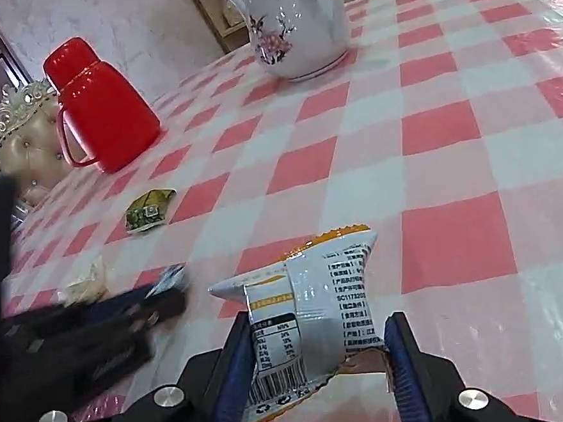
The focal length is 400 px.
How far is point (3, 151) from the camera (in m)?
1.024
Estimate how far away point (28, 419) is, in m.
0.110
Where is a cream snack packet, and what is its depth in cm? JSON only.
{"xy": [309, 310], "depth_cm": 10.9}
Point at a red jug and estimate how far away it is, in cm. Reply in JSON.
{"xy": [106, 114], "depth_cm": 54.7}
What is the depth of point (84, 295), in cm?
30.4
